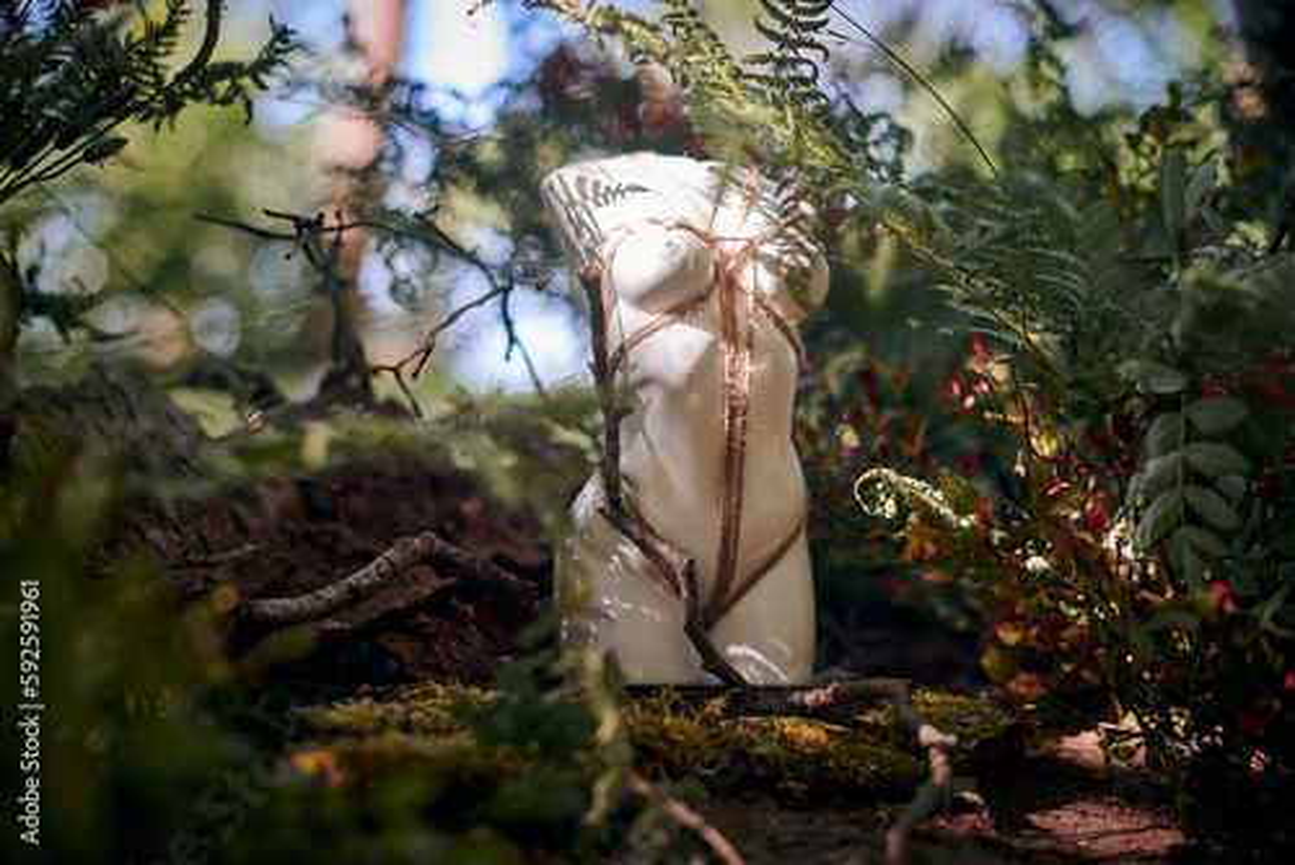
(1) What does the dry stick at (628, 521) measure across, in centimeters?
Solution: 0.9cm
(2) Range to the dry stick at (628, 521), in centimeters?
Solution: 49.1cm
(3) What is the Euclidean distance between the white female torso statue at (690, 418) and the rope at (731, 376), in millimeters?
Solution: 26mm
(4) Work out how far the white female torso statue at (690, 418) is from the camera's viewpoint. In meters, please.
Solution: 0.513m
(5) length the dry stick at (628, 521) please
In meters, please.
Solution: 0.184m
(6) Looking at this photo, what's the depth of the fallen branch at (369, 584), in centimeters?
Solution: 44.2cm
